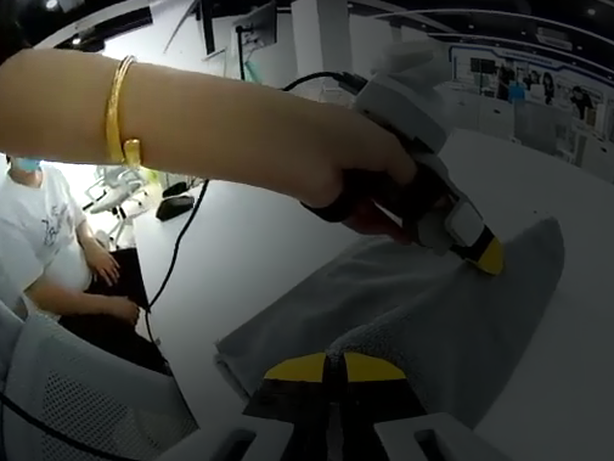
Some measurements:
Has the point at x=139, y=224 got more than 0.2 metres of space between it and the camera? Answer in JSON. {"answer": true}
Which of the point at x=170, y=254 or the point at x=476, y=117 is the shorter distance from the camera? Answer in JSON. {"answer": "point at x=170, y=254"}
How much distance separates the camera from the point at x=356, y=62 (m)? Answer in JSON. {"answer_m": 4.37}
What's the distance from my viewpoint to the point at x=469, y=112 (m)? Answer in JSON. {"answer_m": 2.13}
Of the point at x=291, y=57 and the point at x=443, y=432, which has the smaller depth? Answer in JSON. {"answer": "point at x=443, y=432"}
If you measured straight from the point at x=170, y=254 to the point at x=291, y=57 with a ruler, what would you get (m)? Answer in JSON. {"answer_m": 4.85}
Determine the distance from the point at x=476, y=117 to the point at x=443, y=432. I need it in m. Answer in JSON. {"answer_m": 2.96}
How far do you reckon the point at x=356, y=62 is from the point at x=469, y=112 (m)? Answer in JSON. {"answer_m": 3.21}
